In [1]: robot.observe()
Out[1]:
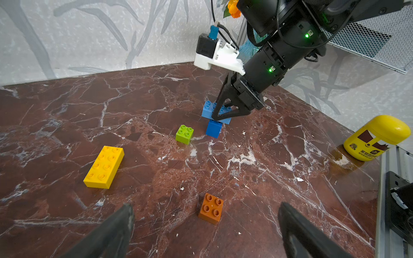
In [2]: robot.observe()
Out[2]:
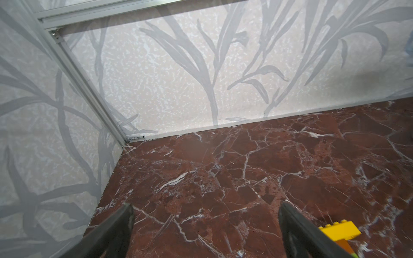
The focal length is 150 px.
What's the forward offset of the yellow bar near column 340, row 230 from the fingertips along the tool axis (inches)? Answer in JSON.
{"result_in": 3.7}
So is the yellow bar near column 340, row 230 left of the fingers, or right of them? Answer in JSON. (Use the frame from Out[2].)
{"result": "right"}
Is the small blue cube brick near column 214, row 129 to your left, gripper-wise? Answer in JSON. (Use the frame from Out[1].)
{"result": false}
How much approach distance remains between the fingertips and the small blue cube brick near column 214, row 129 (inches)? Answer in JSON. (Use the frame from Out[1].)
{"result_in": 9.6}
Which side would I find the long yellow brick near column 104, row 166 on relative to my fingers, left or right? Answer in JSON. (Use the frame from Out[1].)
{"result": "left"}
